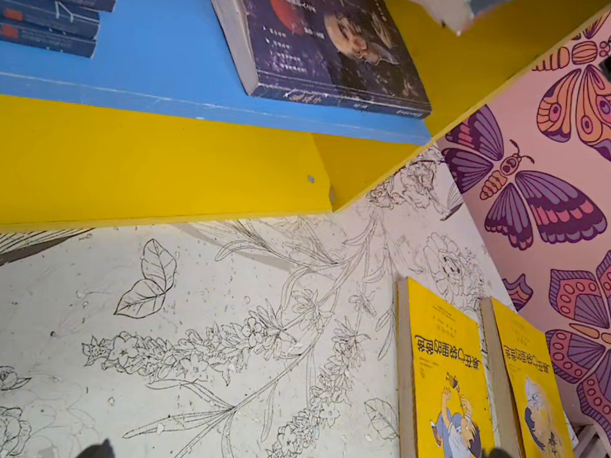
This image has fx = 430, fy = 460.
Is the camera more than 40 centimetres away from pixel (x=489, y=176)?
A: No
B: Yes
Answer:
B
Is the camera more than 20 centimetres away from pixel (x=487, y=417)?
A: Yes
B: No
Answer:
A
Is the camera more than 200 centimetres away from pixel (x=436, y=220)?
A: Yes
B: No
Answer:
B
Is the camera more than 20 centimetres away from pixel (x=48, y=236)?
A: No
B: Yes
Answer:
B
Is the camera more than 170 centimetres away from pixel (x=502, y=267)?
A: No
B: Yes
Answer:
A
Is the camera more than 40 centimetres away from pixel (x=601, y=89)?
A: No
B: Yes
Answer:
B
